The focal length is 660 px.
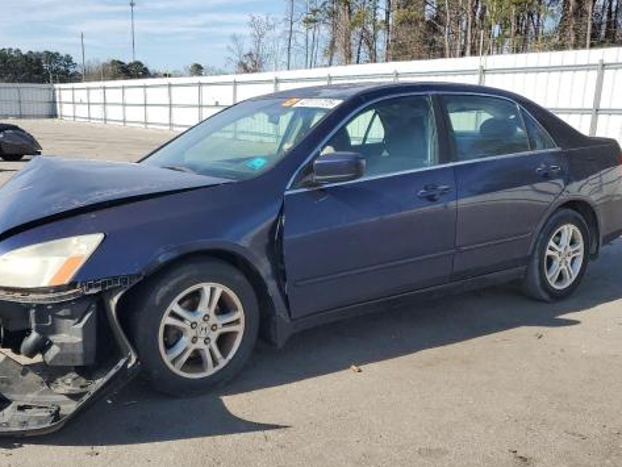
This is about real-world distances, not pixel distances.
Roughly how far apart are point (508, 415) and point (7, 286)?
99.8 inches

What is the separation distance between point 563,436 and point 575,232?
245 cm

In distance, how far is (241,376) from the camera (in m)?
3.73

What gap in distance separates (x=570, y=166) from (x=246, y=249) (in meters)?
2.92

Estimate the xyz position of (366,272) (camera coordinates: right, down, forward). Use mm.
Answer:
(325, 235, 3925)

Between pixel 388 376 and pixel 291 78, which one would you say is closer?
pixel 388 376

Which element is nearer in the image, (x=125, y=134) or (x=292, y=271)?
(x=292, y=271)

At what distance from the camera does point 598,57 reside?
15773mm

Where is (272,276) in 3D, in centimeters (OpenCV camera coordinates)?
(-21, 24, 358)

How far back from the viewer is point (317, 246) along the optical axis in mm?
3695

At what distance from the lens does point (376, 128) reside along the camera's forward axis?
4.28 meters

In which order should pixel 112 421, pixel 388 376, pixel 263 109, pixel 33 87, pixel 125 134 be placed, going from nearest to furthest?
1. pixel 112 421
2. pixel 388 376
3. pixel 263 109
4. pixel 125 134
5. pixel 33 87

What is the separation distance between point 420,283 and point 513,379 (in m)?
0.82

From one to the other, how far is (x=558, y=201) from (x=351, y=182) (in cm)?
197

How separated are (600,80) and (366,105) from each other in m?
13.3

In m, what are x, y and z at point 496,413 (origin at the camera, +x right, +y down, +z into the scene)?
(0.94, 0.92, 3.40)

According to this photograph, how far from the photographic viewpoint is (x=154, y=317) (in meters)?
3.18

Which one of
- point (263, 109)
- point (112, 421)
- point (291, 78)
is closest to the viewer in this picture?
point (112, 421)

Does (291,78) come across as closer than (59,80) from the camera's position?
Yes

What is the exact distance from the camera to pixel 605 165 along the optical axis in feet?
17.9

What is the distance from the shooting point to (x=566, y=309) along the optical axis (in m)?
5.11

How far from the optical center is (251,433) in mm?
3108

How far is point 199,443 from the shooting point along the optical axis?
2.98 meters
